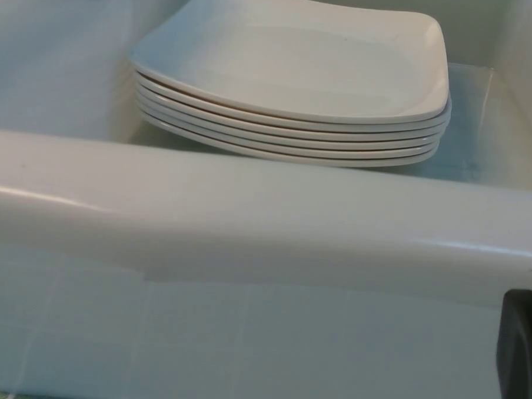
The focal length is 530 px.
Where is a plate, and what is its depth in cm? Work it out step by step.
Position in the image: (281, 55)
Edges: (153, 31), (448, 81)
Span in pixels = sqrt((448 - 153)^2 + (81 - 31)^2) = 299 px
True span ≈ 23.3 cm
Distance = focal length * true span / span in pixels = 530 * 23.3 / 299 = 41.3 cm
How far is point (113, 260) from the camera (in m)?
0.140
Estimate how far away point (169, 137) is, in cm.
40.6
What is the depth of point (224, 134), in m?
0.363
